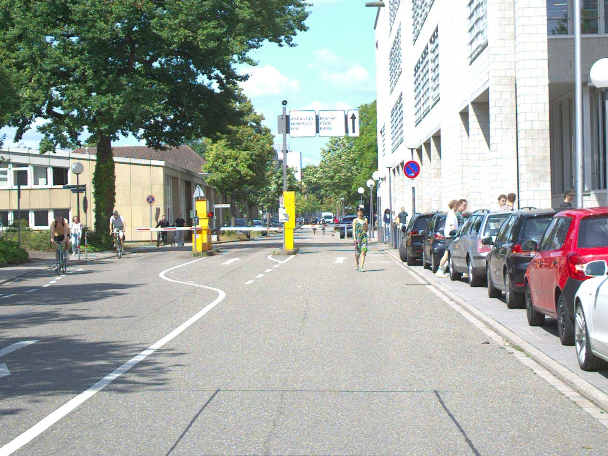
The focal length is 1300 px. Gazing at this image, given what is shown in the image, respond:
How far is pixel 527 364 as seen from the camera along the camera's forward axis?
13.6 meters

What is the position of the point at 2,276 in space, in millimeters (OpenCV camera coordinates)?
(-8385, 1328, 36086)

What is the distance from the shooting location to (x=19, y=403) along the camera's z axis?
10.9 meters

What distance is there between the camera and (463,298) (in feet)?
75.8

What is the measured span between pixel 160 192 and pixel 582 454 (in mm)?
70667

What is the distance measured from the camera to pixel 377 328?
58.0 feet

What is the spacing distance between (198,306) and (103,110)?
1390 inches

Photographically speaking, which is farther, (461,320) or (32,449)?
(461,320)

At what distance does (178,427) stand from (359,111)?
41791mm

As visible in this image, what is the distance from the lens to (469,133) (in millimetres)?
45009

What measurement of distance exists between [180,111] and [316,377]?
51617 mm

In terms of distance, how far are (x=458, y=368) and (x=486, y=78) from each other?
88.6 feet

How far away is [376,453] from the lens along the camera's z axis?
848cm

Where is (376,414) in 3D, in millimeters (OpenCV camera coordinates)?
(571, 1452, 10242)

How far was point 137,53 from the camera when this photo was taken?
61.8 m

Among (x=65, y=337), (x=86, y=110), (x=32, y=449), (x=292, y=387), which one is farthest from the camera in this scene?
(x=86, y=110)

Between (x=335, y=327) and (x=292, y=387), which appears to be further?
(x=335, y=327)

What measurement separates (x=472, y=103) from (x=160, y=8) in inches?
661

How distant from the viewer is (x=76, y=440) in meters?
9.09

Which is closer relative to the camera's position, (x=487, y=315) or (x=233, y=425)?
(x=233, y=425)

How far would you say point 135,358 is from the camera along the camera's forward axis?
1429 centimetres

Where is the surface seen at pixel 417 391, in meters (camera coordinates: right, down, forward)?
(0.99, 1.42, 11.40)

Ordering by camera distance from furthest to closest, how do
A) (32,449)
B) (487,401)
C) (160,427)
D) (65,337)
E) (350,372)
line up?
(65,337) → (350,372) → (487,401) → (160,427) → (32,449)
